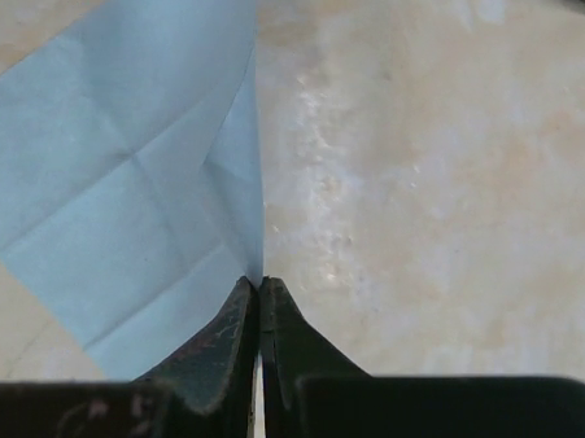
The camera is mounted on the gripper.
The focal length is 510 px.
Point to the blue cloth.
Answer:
x=108, y=187
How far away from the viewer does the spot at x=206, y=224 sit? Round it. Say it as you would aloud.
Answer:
twenty centimetres
